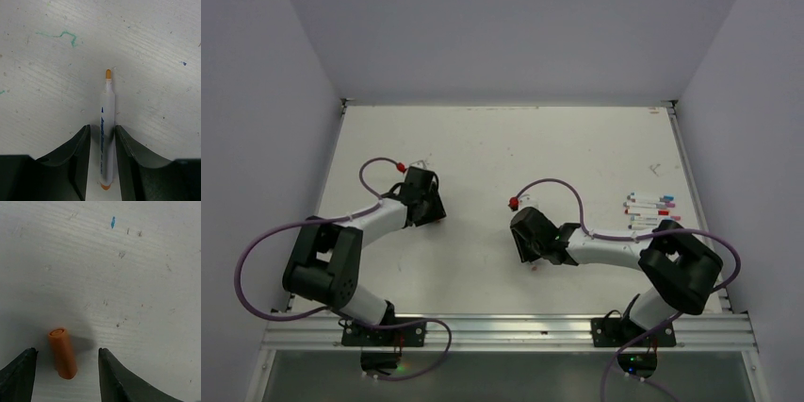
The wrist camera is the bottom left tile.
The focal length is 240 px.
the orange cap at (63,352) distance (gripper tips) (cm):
0.4
